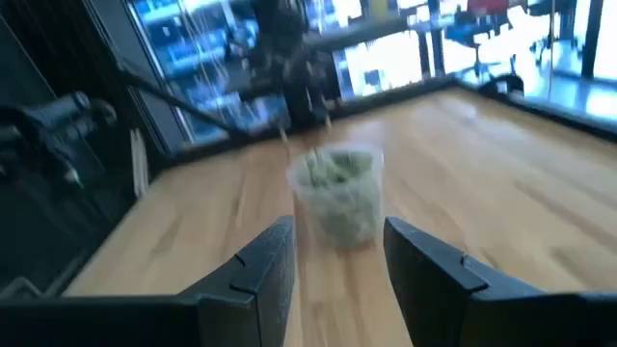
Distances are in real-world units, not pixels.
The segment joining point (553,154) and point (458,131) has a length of 15 centimetres.
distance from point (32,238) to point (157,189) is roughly 22 centimetres
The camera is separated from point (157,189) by 65 centimetres.
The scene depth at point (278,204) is 47 centimetres.
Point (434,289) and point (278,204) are 40 centimetres apart.
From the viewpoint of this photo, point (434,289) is 7 centimetres away.
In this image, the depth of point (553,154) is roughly 40 centimetres.
